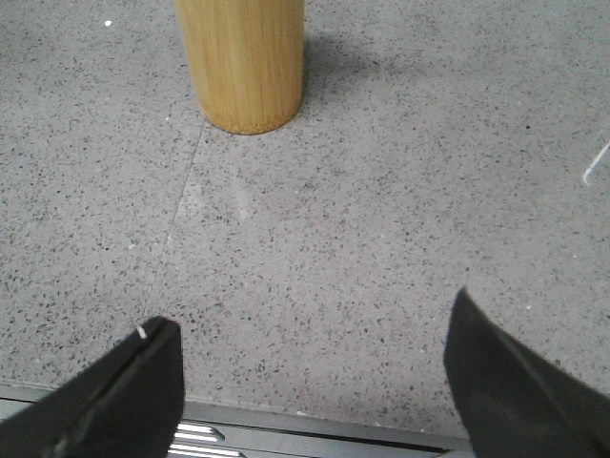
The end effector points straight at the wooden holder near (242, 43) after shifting 39 mm left and 70 mm up.
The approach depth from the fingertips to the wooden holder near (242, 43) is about 194 mm.
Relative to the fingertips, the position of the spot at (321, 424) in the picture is lower.
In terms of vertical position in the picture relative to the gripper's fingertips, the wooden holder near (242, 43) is further up.
